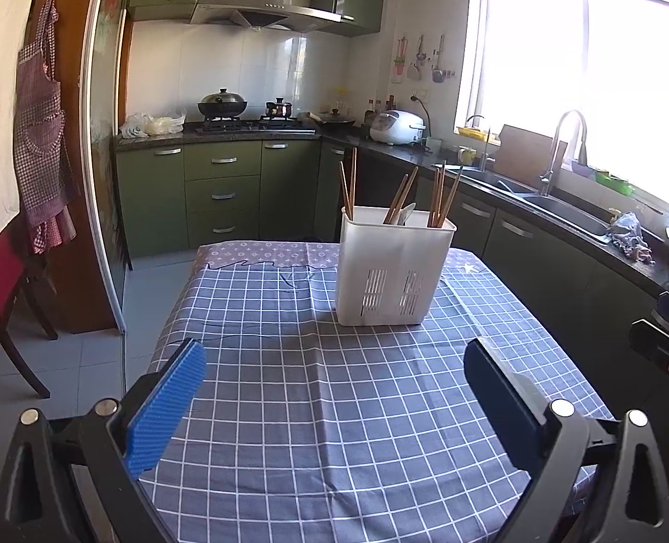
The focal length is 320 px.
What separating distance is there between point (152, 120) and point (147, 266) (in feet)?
2.974

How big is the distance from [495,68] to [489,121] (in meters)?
0.343

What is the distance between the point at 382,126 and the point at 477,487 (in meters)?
1.813

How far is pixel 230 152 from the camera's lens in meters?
1.652

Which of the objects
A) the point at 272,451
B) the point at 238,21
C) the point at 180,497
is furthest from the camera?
the point at 238,21

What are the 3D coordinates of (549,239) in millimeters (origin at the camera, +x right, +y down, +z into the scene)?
(661, -89, 803)

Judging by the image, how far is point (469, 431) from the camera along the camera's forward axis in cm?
29.3

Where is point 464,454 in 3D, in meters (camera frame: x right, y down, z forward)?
(0.135, 0.194, 0.268)

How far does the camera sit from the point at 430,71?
164.2 centimetres

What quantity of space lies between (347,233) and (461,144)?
161.0 cm

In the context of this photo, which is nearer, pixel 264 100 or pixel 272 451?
pixel 272 451

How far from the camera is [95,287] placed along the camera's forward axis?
1.087 meters

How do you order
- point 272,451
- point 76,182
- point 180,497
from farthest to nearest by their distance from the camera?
point 76,182 → point 272,451 → point 180,497

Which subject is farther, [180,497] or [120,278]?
[120,278]

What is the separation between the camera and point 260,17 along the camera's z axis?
147.4cm

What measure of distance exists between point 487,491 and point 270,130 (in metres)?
1.957

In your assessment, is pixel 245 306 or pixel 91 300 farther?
pixel 91 300

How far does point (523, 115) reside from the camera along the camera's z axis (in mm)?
1305

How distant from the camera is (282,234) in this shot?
6.998ft

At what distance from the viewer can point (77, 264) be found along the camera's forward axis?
1011mm

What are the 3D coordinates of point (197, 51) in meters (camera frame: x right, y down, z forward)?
(-0.955, -1.506, 1.623)

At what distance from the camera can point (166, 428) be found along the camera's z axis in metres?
0.078

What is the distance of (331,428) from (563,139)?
1596mm
